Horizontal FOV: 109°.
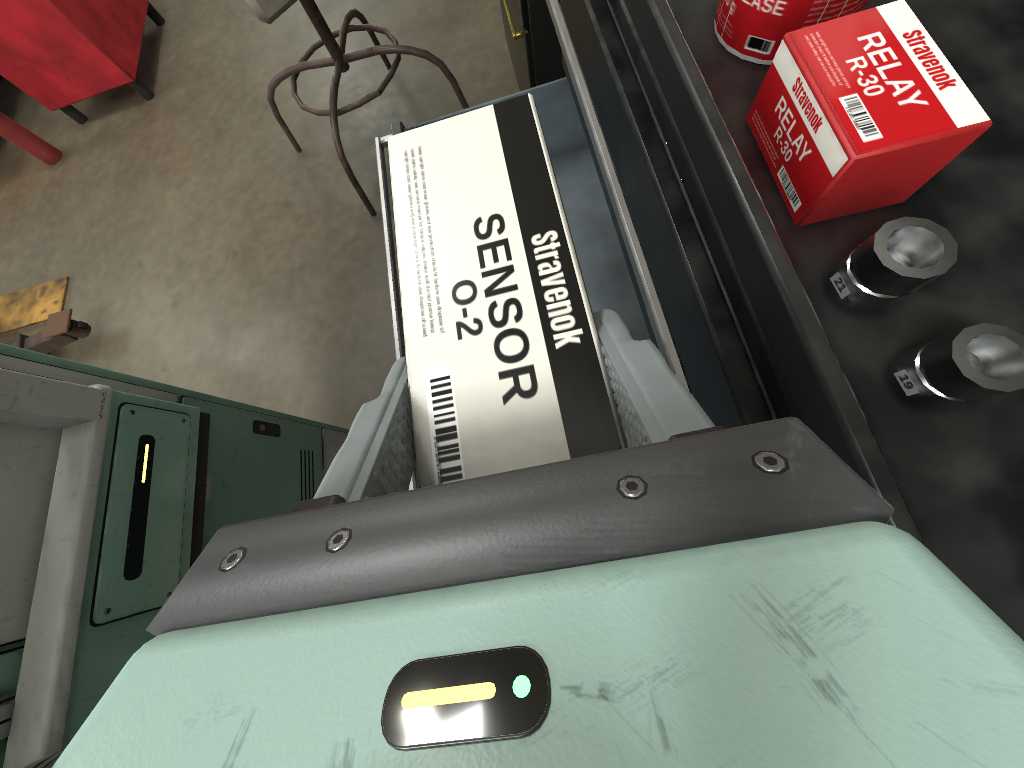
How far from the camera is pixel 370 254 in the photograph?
1.531 m

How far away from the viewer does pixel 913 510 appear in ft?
0.579

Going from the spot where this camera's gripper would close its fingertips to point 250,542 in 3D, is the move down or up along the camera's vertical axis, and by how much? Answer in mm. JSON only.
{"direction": "down", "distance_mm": 42}

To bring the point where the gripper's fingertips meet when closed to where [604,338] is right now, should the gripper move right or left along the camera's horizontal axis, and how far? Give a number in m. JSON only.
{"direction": "right", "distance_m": 0.033}

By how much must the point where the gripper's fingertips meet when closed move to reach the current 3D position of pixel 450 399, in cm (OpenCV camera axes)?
(-1.9, 1.7, -2.6)

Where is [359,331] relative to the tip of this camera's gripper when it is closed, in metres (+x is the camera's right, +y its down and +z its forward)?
(-0.594, -0.193, 1.289)

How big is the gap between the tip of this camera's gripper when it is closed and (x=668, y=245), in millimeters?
191

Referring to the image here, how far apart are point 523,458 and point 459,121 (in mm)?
151

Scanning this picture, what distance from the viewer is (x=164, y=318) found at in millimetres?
1630

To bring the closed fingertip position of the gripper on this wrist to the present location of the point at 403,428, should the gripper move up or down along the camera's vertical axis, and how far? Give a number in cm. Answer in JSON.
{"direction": "down", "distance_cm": 2.7}

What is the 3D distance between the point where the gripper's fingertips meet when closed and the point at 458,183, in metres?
0.075

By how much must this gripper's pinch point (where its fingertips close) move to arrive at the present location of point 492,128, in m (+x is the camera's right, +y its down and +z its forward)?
(-0.006, -0.099, 0.008)

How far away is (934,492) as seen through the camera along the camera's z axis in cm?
17.7

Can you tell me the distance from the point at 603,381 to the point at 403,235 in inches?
3.96

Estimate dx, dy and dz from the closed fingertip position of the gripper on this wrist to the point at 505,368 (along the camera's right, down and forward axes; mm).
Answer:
(0, 7, -26)

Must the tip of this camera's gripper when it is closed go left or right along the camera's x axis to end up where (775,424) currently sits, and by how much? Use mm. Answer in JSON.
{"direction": "right", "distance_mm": 46}

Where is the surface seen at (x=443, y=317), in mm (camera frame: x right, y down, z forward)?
(-25, -25, 136)

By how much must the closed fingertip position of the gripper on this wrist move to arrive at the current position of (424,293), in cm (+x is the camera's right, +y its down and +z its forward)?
(-3.1, -2.3, -1.1)

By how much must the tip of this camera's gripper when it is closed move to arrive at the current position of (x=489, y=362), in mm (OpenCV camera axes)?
(-6, 5, -24)

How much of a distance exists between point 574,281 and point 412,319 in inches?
2.41
